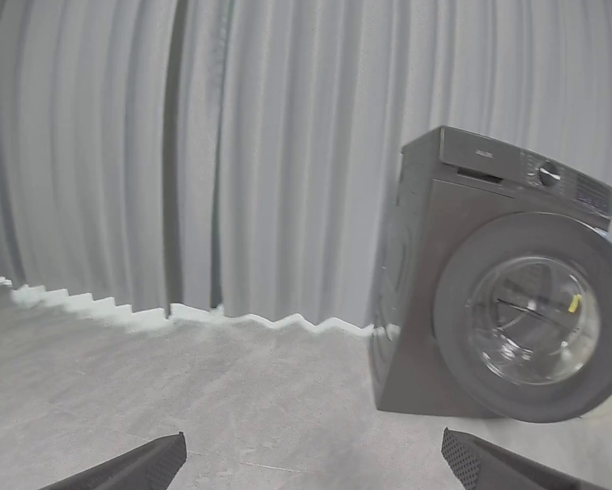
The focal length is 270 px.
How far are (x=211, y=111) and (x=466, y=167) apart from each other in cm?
95.3

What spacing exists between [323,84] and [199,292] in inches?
42.14

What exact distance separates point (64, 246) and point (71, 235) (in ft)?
0.317

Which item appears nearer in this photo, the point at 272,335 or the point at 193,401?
the point at 193,401

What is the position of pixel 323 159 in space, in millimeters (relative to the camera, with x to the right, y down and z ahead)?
(68, -351, 1115)

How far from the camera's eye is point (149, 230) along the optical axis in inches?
41.76

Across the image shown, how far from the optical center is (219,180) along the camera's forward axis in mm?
1145

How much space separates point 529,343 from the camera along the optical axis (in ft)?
2.097

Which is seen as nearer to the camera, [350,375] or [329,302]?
[350,375]

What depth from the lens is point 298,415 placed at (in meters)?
0.737

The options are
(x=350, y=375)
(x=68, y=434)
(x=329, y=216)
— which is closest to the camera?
(x=68, y=434)

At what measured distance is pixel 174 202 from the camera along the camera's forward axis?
1.128 meters

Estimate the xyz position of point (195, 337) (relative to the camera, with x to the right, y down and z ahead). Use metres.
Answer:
(-0.497, 0.397, 1.108)

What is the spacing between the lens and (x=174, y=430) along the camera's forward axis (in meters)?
0.617

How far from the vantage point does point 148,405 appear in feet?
2.282

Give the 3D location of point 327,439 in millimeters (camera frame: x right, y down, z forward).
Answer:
(62, 552, 650)

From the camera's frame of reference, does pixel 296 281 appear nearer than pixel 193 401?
No

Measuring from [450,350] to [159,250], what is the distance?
1127mm

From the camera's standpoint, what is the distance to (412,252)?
68.7 centimetres

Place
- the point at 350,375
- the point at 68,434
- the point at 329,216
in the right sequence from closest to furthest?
the point at 68,434
the point at 350,375
the point at 329,216

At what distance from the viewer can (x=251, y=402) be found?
0.771m

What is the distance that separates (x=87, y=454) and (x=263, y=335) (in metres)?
0.829

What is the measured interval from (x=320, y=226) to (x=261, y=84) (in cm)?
64.2
